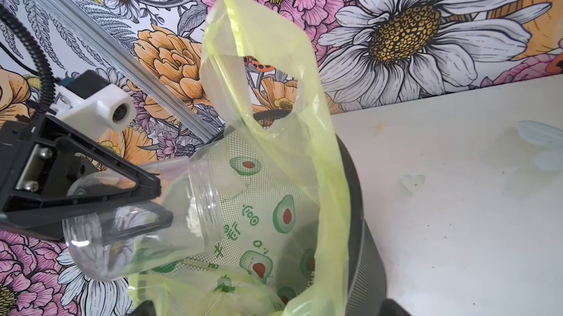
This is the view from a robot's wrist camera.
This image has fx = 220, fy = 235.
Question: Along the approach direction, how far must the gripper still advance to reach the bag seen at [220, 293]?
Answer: Around 12.6 cm forward.

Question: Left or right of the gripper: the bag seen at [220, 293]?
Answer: I'd say left.

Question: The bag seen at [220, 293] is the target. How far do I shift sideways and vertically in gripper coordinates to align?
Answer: The gripper should go 5.9 cm left and 15.1 cm down.

